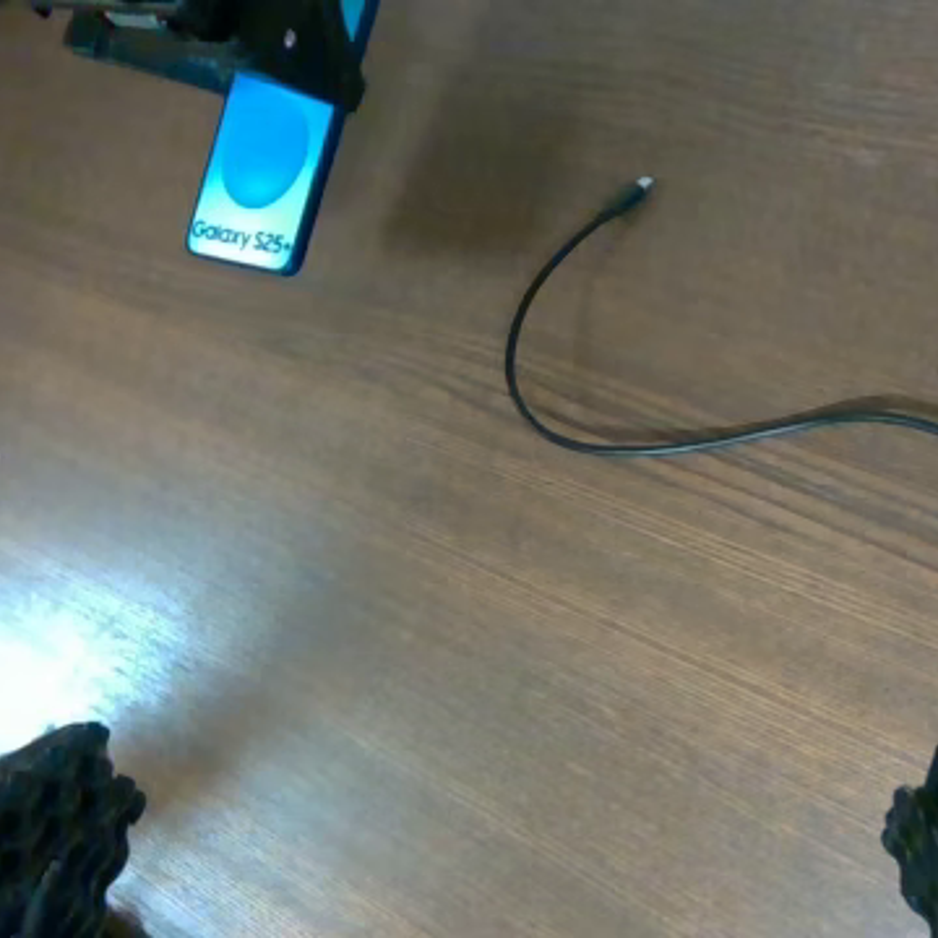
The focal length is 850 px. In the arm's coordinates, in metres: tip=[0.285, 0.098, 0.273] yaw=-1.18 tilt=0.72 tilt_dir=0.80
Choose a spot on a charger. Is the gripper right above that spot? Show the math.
Charger: at (918, 423)
Spot straight below the gripper: (749, 692)
Offset right in the image ≈ 0.074 m
Offset up in the image ≈ 0.109 m
Image right, in the arm's axes = (cos(yaw), sin(yaw)) = (cos(-1.18), sin(-1.18)) = (0.381, -0.925)
Image up, in the arm's axes = (-sin(yaw), cos(yaw)) = (0.925, 0.381)
Move = offset right × image right + offset up × image up = 0.074 × (0.381, -0.925) + 0.109 × (0.925, 0.381) = (0.129, -0.027) m
Goal = tip + move = (0.285, 0.098) + (0.129, -0.027) = (0.414, 0.071) m
Distance to move = √(0.129² + (-0.027)²) = 0.132 m
Lined up (within 0.02 m)? 0.132 ≥ 0.02, so no
